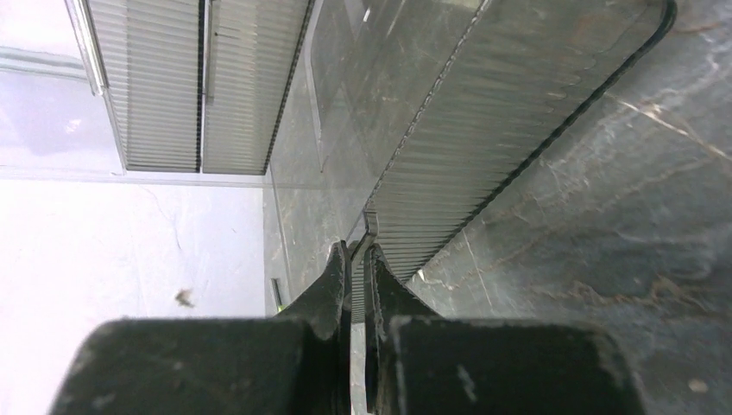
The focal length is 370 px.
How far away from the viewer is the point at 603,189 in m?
0.110

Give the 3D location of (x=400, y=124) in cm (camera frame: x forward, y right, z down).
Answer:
(22.2, 2.2, -5.0)

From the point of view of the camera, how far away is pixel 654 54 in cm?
9.8

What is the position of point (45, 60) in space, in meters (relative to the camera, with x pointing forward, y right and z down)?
(0.635, -0.547, -0.255)

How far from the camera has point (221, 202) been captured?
0.726 metres

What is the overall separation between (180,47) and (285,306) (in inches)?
14.79

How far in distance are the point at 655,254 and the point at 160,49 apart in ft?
0.739

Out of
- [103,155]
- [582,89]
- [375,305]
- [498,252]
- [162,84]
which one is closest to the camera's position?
[375,305]

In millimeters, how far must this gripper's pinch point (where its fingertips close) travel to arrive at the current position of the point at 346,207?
152

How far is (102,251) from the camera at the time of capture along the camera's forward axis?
24.97 inches

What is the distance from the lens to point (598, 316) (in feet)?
0.363

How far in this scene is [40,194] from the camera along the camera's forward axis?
61.3 cm

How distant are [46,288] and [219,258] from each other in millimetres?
265

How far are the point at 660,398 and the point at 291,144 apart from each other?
444 mm

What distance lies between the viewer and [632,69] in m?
0.103

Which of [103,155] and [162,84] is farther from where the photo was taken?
[103,155]

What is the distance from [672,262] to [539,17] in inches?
2.73

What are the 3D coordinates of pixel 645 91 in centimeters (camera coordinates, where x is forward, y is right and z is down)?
(10.0, 7.6, -3.2)

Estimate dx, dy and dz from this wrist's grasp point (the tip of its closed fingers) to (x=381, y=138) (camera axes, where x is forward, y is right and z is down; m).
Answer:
(0.094, 0.013, -0.062)

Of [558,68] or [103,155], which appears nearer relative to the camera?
[558,68]

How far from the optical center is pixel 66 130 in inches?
25.32

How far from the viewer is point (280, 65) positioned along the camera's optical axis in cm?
21.7

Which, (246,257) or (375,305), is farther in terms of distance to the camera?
(246,257)

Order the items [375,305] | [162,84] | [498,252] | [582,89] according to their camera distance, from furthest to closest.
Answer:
[162,84] > [498,252] > [582,89] > [375,305]

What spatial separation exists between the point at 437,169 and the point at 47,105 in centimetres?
78.8

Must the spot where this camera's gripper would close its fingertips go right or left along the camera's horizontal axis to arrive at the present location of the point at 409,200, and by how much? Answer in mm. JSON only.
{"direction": "right", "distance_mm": 18}

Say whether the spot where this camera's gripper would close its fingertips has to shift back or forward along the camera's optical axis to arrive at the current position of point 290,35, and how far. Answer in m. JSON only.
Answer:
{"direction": "forward", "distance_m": 0.052}
